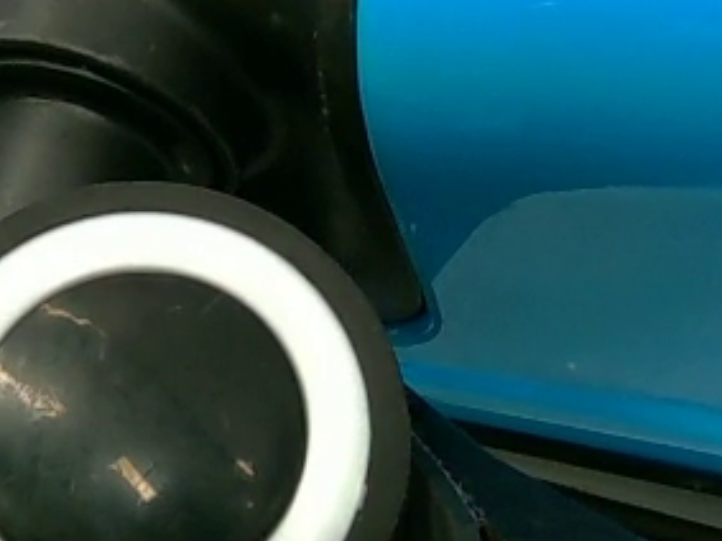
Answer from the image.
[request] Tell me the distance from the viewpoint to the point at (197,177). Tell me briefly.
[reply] Depth: 13.2 cm.
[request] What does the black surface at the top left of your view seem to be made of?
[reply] It seems to be made of smooth black plastic.
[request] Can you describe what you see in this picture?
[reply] A close-up shows a scuffed black round object with a white ring at the lower left, beside black molded parts and a glossy blue panel.
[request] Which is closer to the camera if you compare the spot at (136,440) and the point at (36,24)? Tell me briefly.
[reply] The spot at (136,440) is closest.
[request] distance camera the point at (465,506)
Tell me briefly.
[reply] Depth: 10.1 cm.
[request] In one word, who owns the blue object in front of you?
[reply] Unknown
